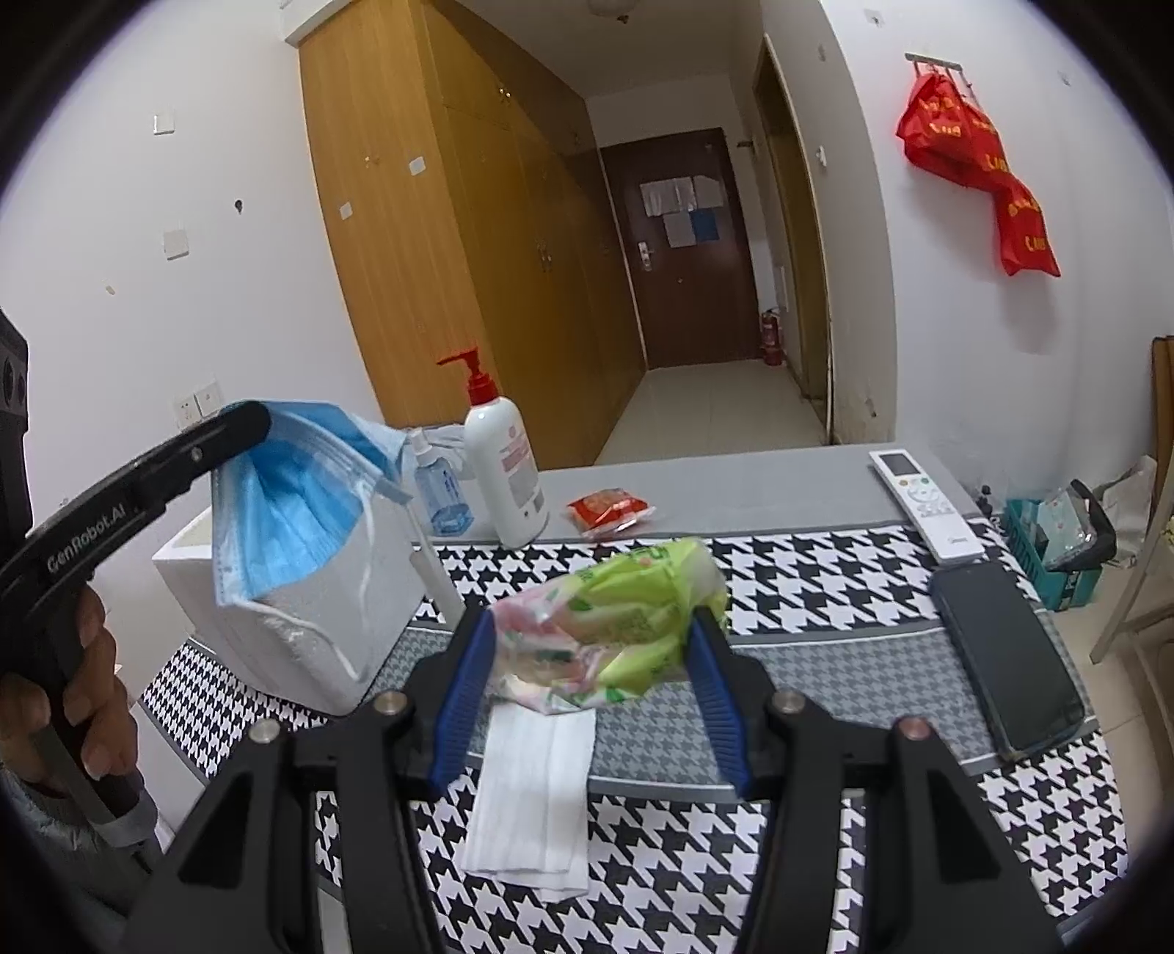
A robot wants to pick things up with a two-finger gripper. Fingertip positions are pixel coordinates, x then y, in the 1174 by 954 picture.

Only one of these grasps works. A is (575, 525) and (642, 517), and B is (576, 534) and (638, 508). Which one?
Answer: B

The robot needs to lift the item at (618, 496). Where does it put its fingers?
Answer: [[575, 536], [660, 509]]

